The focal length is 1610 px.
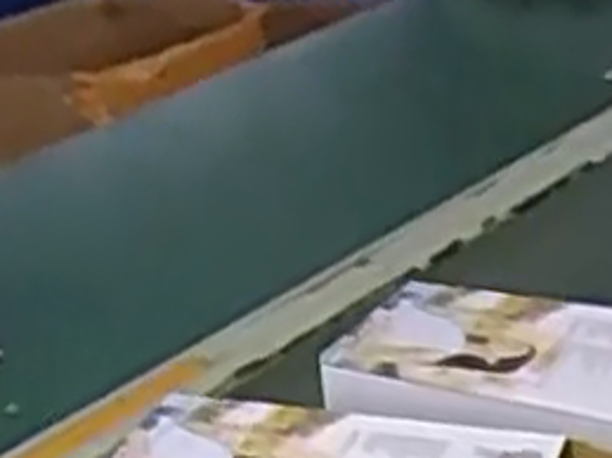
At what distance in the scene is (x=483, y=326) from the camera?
762mm

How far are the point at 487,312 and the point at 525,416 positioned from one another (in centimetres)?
9.3

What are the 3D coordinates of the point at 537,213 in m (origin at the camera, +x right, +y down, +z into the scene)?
(0.147, -0.010, 1.020)

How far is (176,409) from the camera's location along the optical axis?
724mm

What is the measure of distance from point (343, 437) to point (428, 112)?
2.968 ft

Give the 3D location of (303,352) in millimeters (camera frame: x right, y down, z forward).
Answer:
(-1, 70, 911)

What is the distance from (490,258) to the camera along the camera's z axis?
97.4cm

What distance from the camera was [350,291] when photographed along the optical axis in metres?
0.93

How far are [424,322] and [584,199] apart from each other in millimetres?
308

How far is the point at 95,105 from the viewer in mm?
2500

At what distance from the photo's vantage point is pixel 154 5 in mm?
2763

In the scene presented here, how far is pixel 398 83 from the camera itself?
5.068ft

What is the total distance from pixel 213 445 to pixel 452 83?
0.90 meters

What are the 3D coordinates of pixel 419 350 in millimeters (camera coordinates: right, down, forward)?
(53, 57, 750)

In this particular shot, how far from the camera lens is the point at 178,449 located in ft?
2.27

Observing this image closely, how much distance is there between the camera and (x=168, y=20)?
274.2 cm

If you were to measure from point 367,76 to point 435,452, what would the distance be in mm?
891

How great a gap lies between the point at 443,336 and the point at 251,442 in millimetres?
119
